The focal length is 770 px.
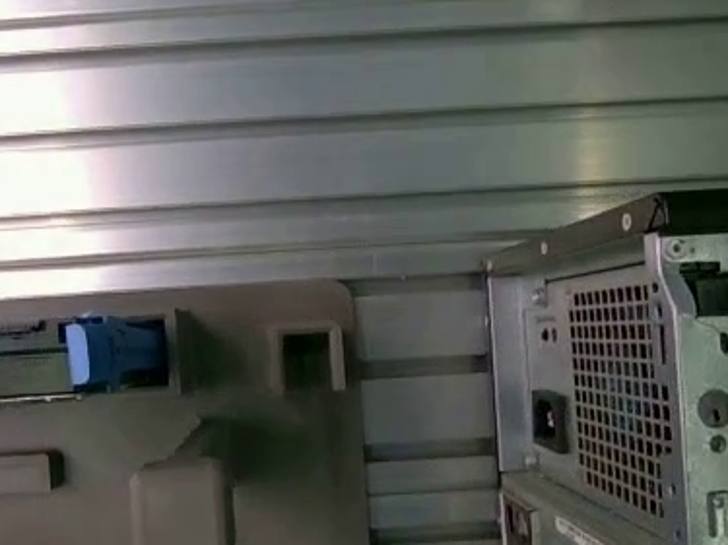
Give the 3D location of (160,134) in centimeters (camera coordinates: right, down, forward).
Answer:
(-9.9, -6.7, 36.7)

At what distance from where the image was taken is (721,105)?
402 mm

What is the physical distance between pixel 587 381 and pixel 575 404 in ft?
0.051

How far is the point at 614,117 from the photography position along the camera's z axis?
15.51 inches

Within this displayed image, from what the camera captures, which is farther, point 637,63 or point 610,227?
point 637,63

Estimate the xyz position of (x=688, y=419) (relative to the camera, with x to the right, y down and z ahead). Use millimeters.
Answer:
(82, 38, 204)

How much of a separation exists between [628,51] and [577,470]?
0.210 meters

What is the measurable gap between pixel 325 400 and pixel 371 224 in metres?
0.087

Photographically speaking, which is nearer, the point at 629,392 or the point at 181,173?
the point at 629,392

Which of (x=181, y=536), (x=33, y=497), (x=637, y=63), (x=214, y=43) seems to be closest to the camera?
(x=181, y=536)

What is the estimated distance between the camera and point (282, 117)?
1.228 feet

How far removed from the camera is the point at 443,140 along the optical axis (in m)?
0.382

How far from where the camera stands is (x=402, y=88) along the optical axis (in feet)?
1.254

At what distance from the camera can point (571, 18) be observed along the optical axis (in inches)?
15.56

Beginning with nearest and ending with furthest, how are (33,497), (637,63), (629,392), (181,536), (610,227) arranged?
(181,536), (610,227), (629,392), (33,497), (637,63)

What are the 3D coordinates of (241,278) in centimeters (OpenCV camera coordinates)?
(-5.9, 0.3, 36.5)

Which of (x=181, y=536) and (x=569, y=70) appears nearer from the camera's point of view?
(x=181, y=536)

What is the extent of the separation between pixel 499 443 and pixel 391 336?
0.070 meters

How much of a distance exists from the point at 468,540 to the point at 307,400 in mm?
102

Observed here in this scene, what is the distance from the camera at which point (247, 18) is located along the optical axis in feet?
1.234

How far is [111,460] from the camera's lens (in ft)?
1.127

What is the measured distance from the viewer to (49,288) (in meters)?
0.354

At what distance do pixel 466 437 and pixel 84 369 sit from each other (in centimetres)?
22.1
